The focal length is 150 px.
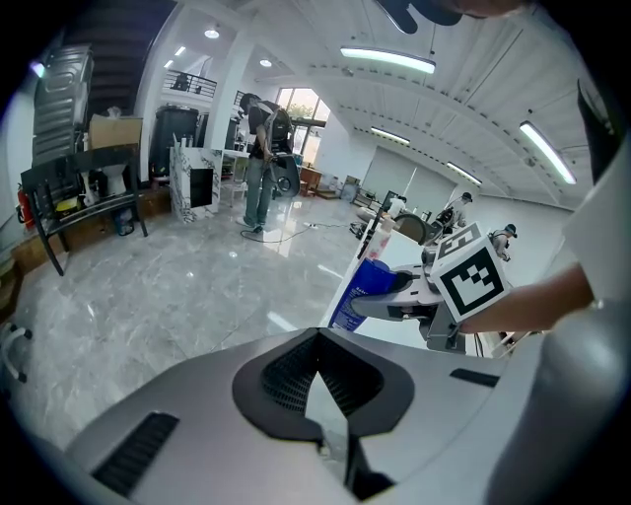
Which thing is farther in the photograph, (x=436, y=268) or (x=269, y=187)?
(x=269, y=187)

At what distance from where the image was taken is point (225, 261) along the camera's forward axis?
1.11 meters

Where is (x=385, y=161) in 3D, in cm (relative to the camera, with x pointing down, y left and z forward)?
(-295.0, -219.2, 401.1)

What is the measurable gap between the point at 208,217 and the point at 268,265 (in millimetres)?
1116

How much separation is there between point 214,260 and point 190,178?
0.94 metres

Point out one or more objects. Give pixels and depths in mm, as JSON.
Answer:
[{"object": "bottle", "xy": [365, 288], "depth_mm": 204}]

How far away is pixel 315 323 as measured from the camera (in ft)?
3.08

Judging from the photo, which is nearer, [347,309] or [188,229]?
[347,309]

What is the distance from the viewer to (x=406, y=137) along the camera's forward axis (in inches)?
125.31

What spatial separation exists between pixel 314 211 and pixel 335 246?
4.315 feet

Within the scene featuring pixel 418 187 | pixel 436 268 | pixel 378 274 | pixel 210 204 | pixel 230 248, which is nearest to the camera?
pixel 436 268

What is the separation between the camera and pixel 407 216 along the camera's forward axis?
2.293 feet

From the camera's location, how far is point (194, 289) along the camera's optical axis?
81.2cm

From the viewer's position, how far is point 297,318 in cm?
92.5

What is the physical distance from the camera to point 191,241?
1.16 m

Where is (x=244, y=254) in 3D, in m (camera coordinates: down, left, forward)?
(0.004, 0.639, 1.256)

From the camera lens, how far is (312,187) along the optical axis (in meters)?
4.29

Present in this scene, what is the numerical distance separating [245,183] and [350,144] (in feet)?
12.82
